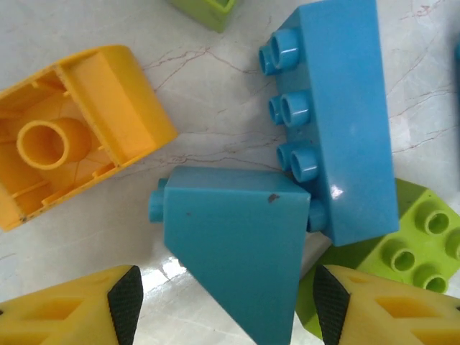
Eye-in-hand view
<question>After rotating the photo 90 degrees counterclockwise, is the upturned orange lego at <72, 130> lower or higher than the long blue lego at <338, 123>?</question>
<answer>Lower</answer>
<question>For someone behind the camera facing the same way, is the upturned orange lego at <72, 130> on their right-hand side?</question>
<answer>No</answer>
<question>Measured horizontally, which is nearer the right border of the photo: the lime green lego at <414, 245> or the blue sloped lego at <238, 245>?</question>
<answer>The lime green lego</answer>
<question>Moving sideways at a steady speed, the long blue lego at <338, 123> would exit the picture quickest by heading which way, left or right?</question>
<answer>Right</answer>
